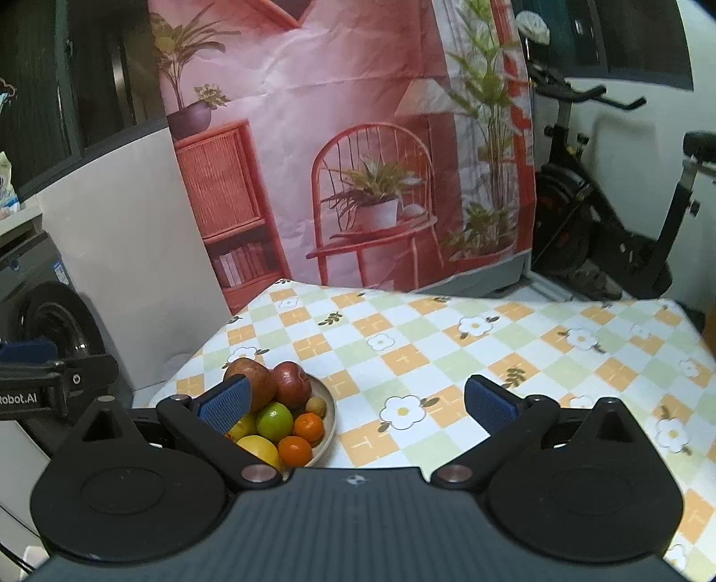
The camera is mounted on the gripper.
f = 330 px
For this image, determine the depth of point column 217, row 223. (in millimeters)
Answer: 836 mm
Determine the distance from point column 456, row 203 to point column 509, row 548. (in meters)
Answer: 1.164 m
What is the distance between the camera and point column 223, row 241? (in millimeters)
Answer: 864 mm
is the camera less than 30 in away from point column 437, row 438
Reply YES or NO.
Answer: YES
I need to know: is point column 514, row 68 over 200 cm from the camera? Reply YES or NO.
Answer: NO
